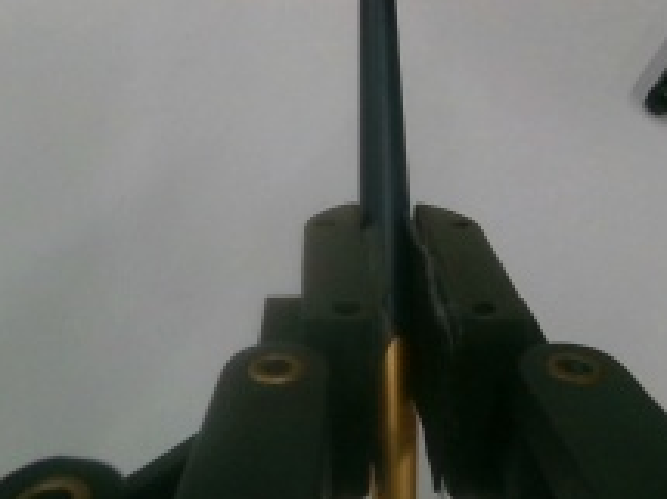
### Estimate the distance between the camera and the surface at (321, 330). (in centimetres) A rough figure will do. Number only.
8

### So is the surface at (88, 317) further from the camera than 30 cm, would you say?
nope

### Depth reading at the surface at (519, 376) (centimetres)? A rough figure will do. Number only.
7

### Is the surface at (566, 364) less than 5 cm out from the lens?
nope

